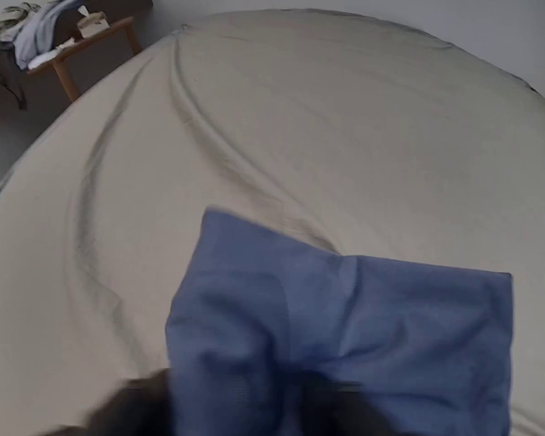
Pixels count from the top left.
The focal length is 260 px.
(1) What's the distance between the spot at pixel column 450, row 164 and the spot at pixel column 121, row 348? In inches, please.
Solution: 15.5 inches
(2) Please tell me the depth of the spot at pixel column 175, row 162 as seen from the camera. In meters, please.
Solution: I'd estimate 0.273 meters.
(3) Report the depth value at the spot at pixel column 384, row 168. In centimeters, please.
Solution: Maybe 26.4 centimeters.
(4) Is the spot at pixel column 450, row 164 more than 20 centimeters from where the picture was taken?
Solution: yep
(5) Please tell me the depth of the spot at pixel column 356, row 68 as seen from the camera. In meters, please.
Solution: 0.443 meters from the camera.
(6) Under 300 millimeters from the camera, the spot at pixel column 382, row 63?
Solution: nope
